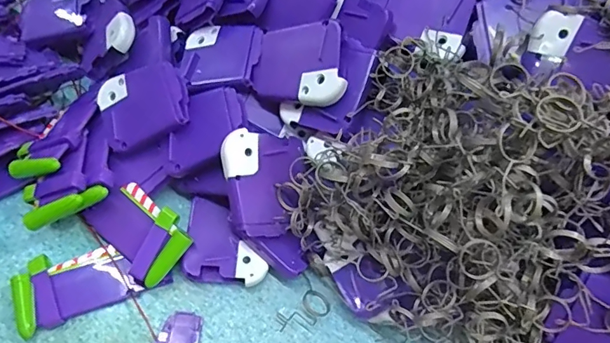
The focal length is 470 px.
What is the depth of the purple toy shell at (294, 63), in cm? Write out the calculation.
Opposite edges: (251, 82), (347, 82)
Real span ≈ 5.9 cm
Apparent span = 347 − 251 = 96 px
Depth = focal length × real span ÷ apparent span = 470 × 5.9 ÷ 96 = 28.9 cm
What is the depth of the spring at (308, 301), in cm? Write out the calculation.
Opposite edges: (311, 282), (279, 331)
Real span ≈ 3.6 cm
Apparent span = √((311 − 279)² + (331 − 282)²) = 59 px
Depth = focal length × real span ÷ apparent span = 470 × 3.6 ÷ 59 = 28.7 cm
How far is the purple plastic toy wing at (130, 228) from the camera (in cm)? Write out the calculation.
Opposite edges: (110, 192), (173, 267)
Real span ≈ 6.1 cm
Apparent span = √((173 − 110)² + (267 − 192)²) = 98 px
Depth = focal length × real span ÷ apparent span = 470 × 6.1 ÷ 98 = 29.3 cm
